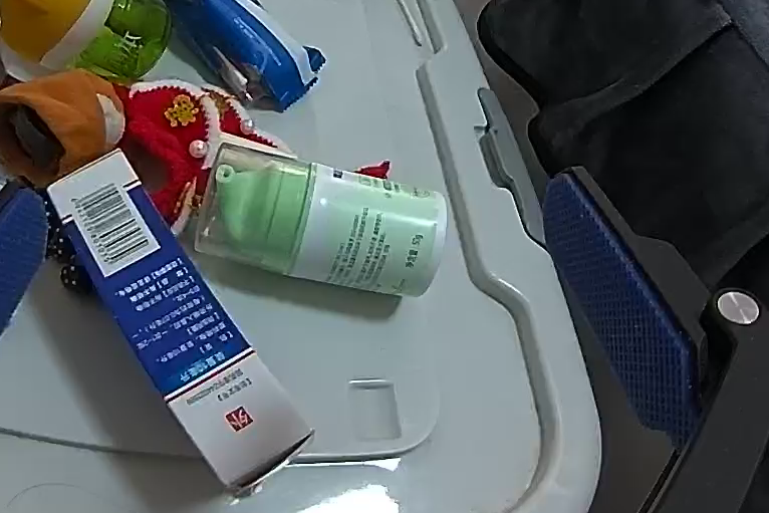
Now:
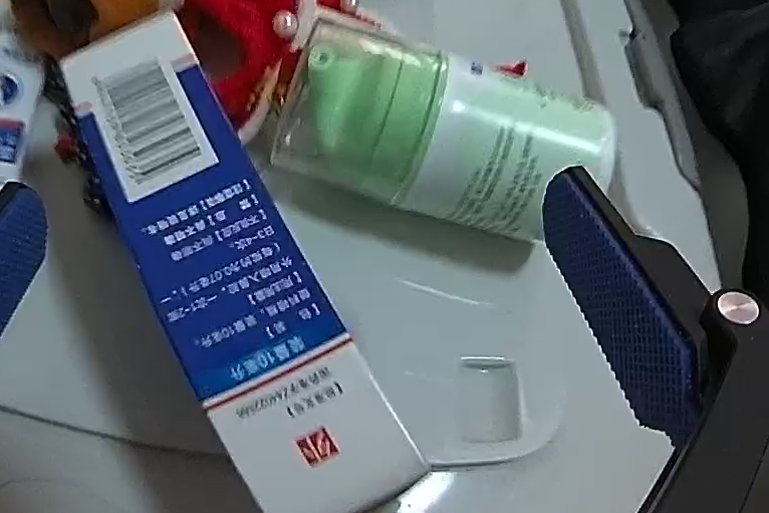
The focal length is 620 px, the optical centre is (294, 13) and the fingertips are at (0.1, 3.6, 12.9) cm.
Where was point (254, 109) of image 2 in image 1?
[180, 212]
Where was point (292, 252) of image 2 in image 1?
[213, 301]
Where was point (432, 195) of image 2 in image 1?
[312, 266]
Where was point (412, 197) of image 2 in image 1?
[298, 268]
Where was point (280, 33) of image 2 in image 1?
[195, 155]
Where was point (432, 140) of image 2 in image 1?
[306, 227]
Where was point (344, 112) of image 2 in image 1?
[245, 211]
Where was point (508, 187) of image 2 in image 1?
[366, 256]
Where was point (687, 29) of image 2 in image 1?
[542, 116]
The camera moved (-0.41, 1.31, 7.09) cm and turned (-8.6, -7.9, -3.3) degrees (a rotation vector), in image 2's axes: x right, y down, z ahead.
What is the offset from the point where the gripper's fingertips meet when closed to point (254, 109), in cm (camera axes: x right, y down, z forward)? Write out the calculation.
Same point in image 1: (180, 212)
Lens distortion: small
Without the rotation = (180, 212) rotated by (8.6, 7.9, 3.3) degrees = (261, 107)
Shift in x = 261 - 254 = 7 px, too small to triangulate
Depth ≈ 18.1 cm
Right of the camera = (x - centre x) · depth / focal length = (254 - 294) · 18.1 / 620 = -1.2 cm
Down from the camera = (y - centre y) · depth / focal length = (109 - 13) · 18.1 / 620 = 2.8 cm
From the fingertips = (right, down, depth) - fingertips = (-1.2, 2.8, 18.1) - (0.1, 3.6, 12.9) = (-1.3, -0.8, 5.2) cm
Would closing now pinch that exact spot? no
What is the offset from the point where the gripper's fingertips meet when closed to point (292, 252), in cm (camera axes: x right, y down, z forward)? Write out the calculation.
Same point in image 1: (213, 301)
Lens distortion: too large to triangulate
Depth ≈ 10.9 cm
Right of the camera ≈ 0.0 cm
Down from the camera ≈ 4.4 cm
From the fingertips = (right, down, depth) - fingertips = (0.0, 4.4, 10.9) - (0.1, 3.6, 12.9) = (-0.1, 0.8, -2.0) cm
Would closing now pinch that exact spot? yes
